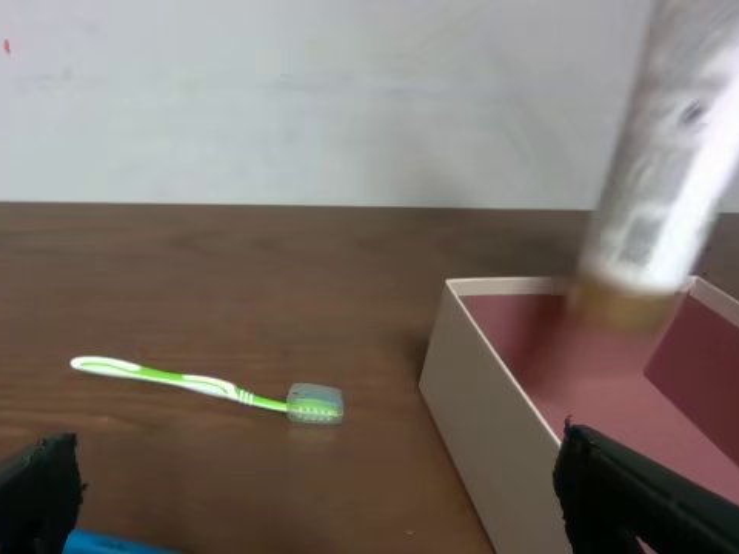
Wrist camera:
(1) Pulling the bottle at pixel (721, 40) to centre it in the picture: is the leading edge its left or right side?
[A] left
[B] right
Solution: A
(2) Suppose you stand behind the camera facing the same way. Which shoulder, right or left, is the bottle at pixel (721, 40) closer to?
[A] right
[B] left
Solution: A
